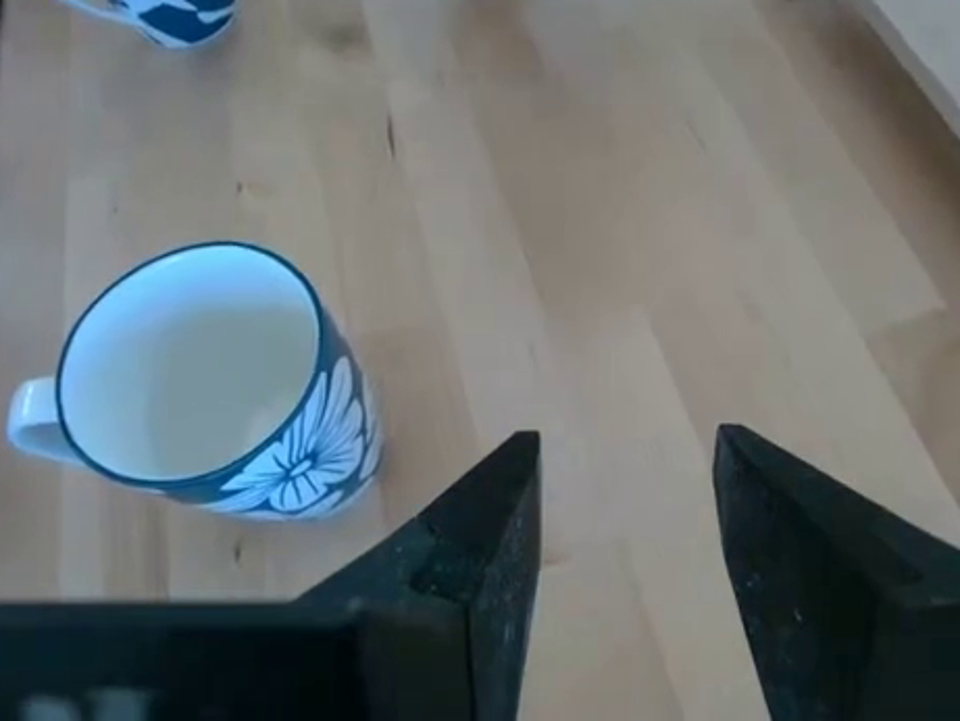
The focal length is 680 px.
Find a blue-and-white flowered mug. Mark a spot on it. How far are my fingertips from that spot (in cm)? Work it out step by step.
Where the fingertips would meet: pixel (627, 460), depth ≈ 10.9 cm
Blue-and-white flowered mug: pixel (211, 409), depth ≈ 21.3 cm
Ahead = object depth − fingertip depth = 21.3 − 10.9 = 10.4 cm
Right of the fingertips ≈ -12.1 cm
Down from the fingertips ≈ 0.2 cm
Distance = √(ahead² + right² + down²) = √(10.4² + (-12.1)² + 0.2²) = 16.0 cm
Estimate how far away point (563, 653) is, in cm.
26.7
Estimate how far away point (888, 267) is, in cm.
33.6
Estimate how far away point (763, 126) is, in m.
0.379
